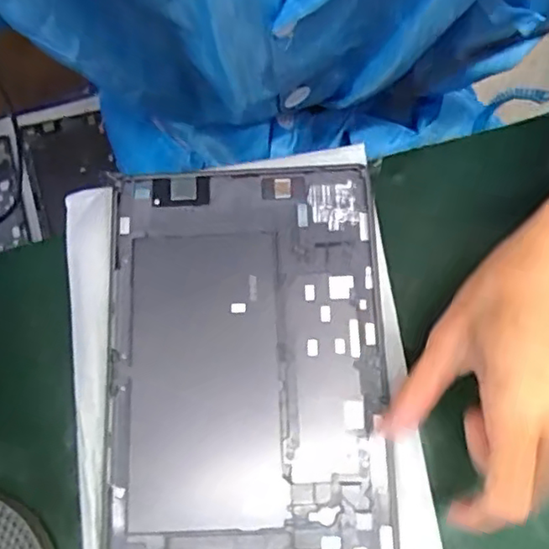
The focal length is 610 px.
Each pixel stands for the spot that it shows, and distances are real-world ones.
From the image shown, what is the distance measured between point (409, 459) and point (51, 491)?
8.38 inches

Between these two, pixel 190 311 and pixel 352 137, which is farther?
pixel 352 137

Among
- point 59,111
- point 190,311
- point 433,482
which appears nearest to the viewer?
point 433,482

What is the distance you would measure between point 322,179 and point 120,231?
135 mm

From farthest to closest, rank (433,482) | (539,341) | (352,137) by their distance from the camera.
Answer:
(352,137) → (433,482) → (539,341)

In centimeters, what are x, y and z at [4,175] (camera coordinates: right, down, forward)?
(-41.7, -15.3, 95.7)

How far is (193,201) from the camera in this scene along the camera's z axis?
1.318 feet

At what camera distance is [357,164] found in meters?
0.403

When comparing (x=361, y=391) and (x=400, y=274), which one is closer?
(x=361, y=391)

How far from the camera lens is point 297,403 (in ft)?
1.206

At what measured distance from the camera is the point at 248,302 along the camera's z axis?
385 mm

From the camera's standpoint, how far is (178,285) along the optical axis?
0.390 m

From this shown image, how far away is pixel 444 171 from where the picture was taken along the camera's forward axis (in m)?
0.410

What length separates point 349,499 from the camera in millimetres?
351

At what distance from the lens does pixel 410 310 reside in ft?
1.349

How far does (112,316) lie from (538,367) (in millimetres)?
246

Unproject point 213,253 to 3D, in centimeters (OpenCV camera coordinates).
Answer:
(-3.9, -1.4, 39.5)

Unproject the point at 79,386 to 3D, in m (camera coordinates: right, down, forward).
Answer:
(-0.118, 0.068, 0.372)

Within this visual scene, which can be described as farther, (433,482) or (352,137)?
(352,137)

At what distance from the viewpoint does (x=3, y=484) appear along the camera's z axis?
365 millimetres

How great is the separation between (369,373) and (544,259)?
129mm

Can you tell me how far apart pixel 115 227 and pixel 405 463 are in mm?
232

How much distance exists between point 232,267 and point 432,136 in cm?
23.1
